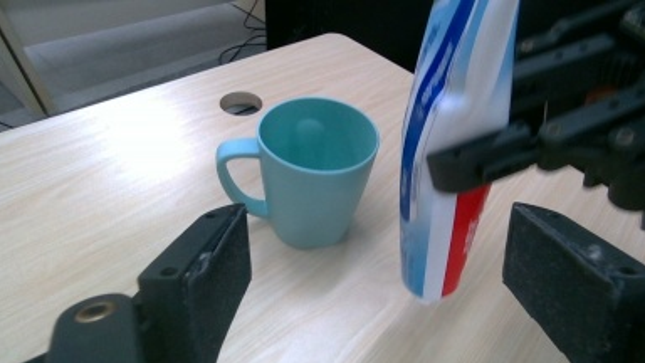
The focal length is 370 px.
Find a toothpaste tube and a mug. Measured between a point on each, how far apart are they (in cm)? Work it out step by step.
Toothpaste tube: pixel (459, 98), depth ≈ 13.9 cm
Mug: pixel (314, 147), depth ≈ 31.6 cm
Offset in the image plane ≈ 6.9 cm
Depth offset = 31.6 - 13.9 = 17.7 cm
Total distance = √(offset in the image plane² + depth offset²) = √(6.9² + 17.7²) = 19.0 cm
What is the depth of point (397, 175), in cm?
39.0
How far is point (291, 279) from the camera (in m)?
0.291
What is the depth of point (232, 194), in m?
0.276
